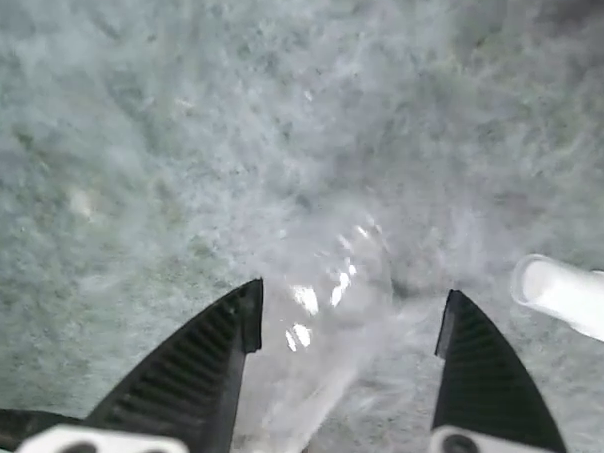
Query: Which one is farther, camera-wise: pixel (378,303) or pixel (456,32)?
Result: pixel (378,303)
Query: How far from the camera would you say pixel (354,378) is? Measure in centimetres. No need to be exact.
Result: 20 cm
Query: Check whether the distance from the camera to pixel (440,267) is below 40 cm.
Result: yep
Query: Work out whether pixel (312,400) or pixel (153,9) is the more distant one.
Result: pixel (312,400)
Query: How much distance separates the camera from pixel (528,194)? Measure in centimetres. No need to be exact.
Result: 14 cm
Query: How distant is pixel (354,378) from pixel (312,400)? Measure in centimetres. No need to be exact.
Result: 2 cm
